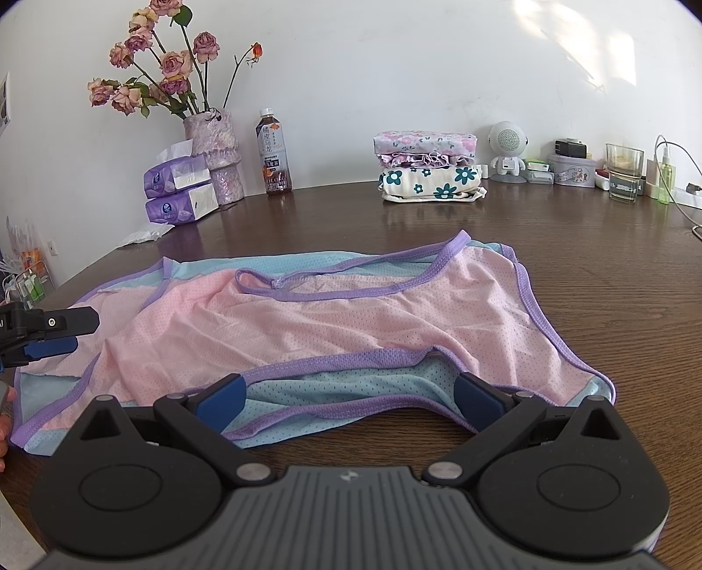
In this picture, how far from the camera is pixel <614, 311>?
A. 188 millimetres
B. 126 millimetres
A. 188 millimetres
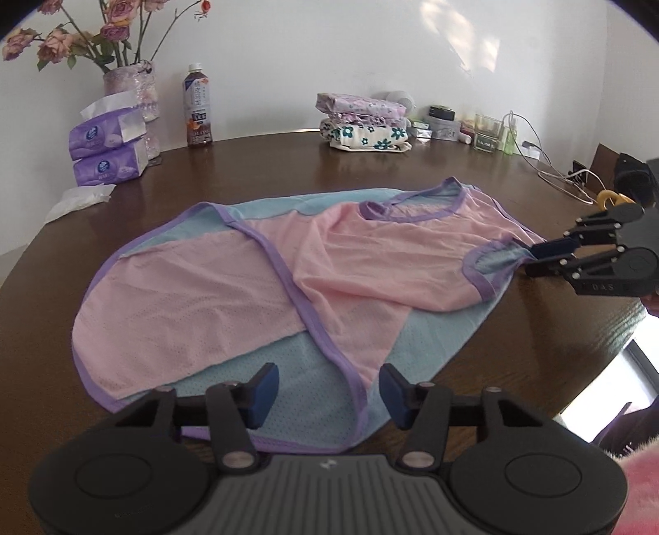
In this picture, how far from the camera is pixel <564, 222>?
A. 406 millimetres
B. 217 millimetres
A. 406 millimetres
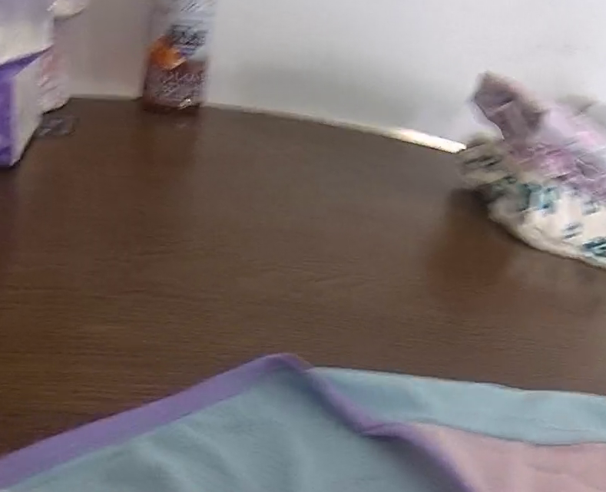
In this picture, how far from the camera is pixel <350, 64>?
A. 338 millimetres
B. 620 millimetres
B. 620 millimetres
